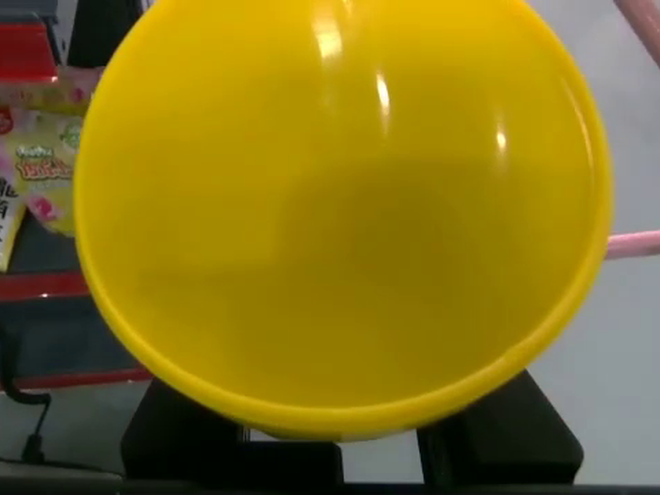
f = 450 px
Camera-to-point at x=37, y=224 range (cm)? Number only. 66
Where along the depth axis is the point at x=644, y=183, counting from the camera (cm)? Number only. 180
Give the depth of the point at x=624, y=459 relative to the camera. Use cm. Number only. 127
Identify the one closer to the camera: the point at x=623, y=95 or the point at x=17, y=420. point at x=17, y=420
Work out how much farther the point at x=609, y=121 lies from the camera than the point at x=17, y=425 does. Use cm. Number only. 95
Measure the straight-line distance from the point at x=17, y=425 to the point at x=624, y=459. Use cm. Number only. 153
